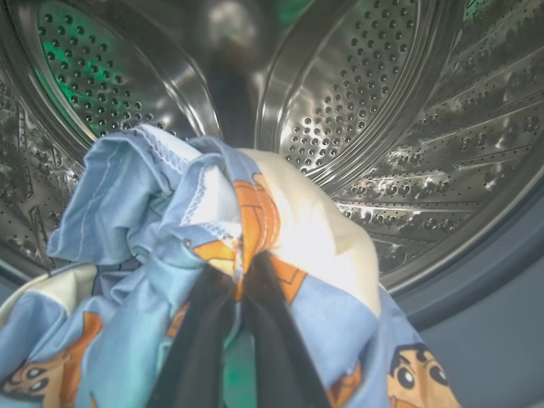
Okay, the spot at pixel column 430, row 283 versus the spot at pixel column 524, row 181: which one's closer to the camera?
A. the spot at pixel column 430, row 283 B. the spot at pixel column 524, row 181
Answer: B
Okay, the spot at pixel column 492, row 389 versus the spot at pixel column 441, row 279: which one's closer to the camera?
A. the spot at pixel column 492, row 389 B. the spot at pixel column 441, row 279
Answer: A
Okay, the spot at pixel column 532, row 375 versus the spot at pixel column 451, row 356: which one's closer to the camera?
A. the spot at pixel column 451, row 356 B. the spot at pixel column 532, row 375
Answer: B
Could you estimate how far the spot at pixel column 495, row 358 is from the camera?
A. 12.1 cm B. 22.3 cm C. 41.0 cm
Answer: A
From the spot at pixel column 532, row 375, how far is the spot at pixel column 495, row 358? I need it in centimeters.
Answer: 1.2 cm
